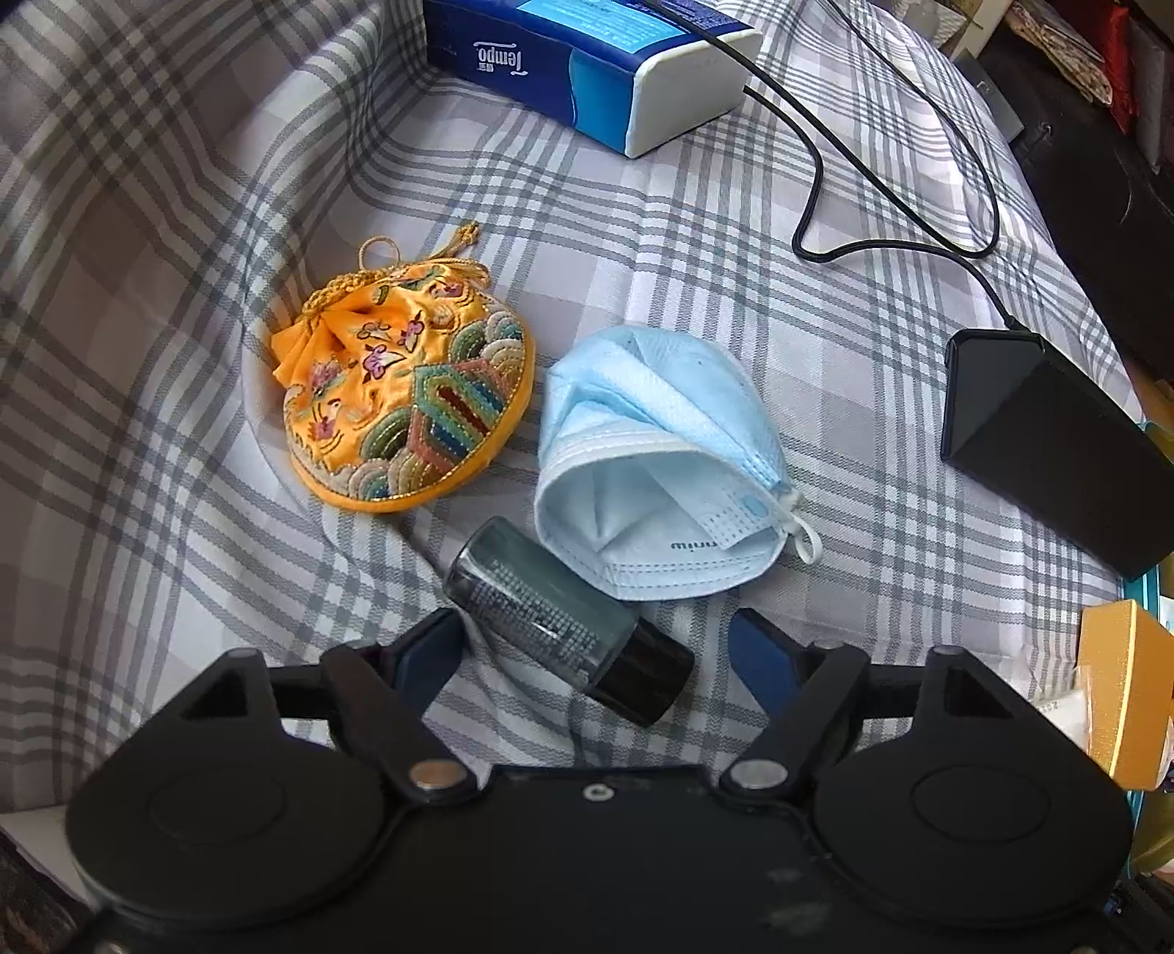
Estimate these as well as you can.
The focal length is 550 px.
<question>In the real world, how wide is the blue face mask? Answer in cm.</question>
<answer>approx. 6.6 centimeters</answer>
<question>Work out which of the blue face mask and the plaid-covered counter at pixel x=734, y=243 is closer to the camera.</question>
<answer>the blue face mask</answer>
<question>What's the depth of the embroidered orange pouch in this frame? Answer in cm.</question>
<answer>approx. 13.0 centimeters</answer>
